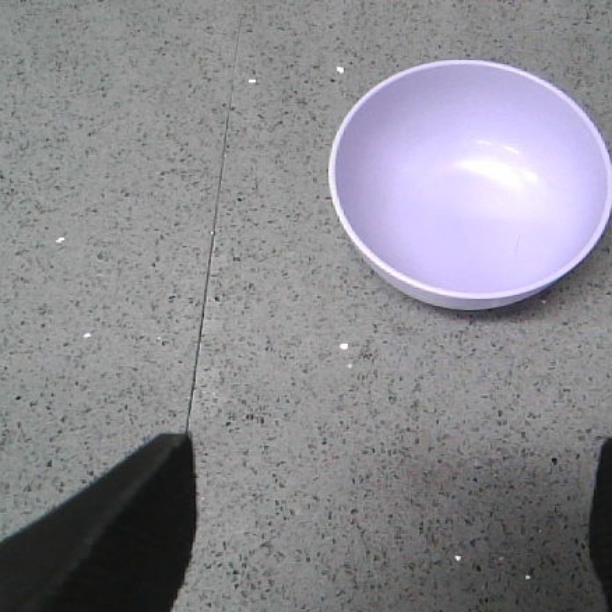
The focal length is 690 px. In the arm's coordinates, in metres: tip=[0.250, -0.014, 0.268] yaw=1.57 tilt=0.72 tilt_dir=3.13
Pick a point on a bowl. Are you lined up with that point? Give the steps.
Bowl: at (471, 173)
Spot straight below the gripper: (384, 537)
Gap right in the image ~ 0.043 m
Gap up in the image ~ 0.187 m
Image right, in the arm's axes = (cos(yaw), sin(yaw)) = (cos(1.57), sin(1.57)) = (0.001, 1.000)
Image up, in the arm's axes = (-sin(yaw), cos(yaw)) = (-1.000, 0.001)
Move = gap right * image right + gap up * image up = 0.043 * (0.001, 1.000) + 0.187 * (-1.000, 0.001) = (-0.187, 0.043) m
Target = tip + move = (0.250, -0.014) + (-0.187, 0.043) = (0.063, 0.029) m
Length of the move = sqrt((-0.187)**2 + 0.043**2) = 0.192 m
Lined up (within 0.02 m)? 0.192 >= 0.02, so no
